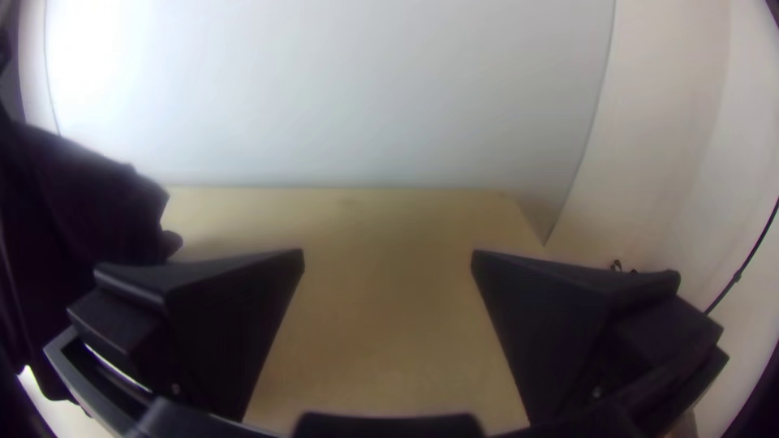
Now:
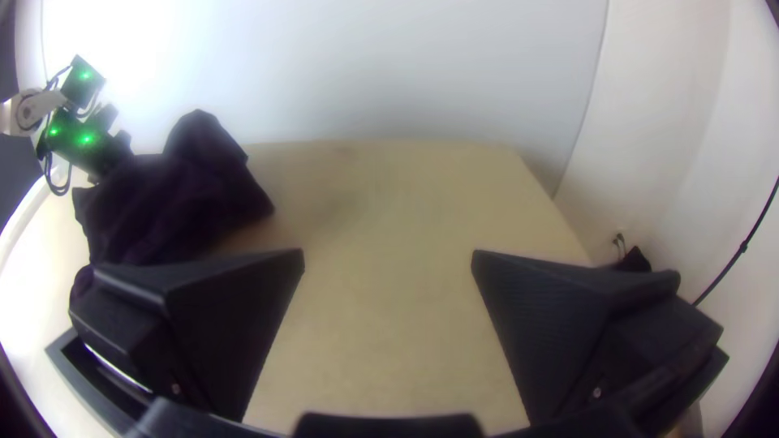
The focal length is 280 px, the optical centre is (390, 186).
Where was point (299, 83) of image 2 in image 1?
[301, 130]
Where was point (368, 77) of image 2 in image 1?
[370, 126]
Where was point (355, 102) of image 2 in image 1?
[357, 150]
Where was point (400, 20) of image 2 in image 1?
[402, 69]
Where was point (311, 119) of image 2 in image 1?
[313, 165]
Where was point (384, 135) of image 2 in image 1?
[385, 181]
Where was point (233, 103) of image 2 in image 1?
[236, 146]
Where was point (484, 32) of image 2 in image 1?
[486, 79]
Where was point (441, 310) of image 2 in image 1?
[436, 368]
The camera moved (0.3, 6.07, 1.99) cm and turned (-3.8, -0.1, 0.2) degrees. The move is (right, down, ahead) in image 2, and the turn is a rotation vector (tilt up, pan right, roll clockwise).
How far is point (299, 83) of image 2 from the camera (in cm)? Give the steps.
Match in image 1: (301, 130)
Lens distortion: too large to triangulate
Depth by eye: about 53.3 cm
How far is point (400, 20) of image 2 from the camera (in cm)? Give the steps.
Match in image 1: (402, 69)
Lens distortion: too large to triangulate
Depth by eye: about 47.4 cm
